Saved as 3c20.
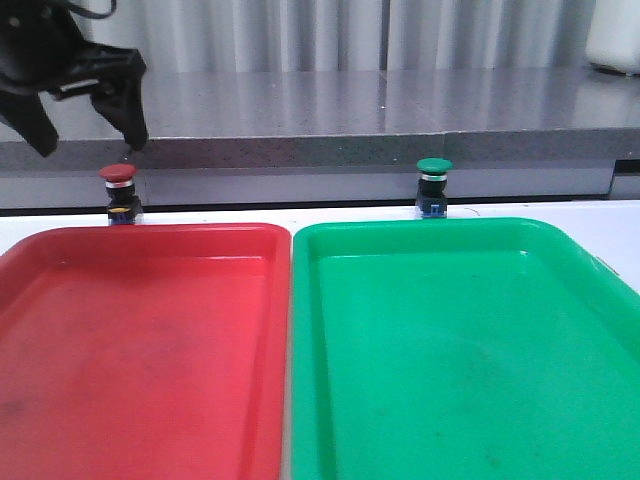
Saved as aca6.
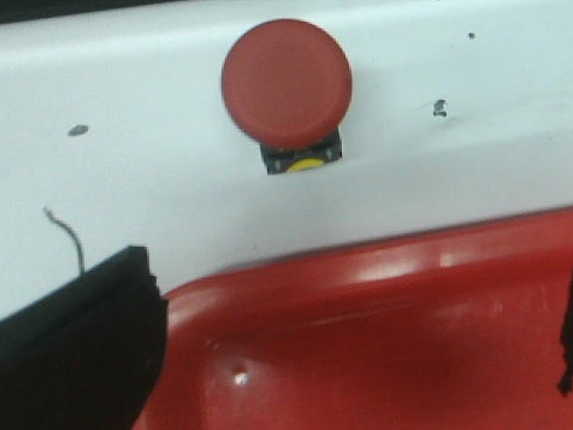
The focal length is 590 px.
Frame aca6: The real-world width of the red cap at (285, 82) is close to 39 millimeters.
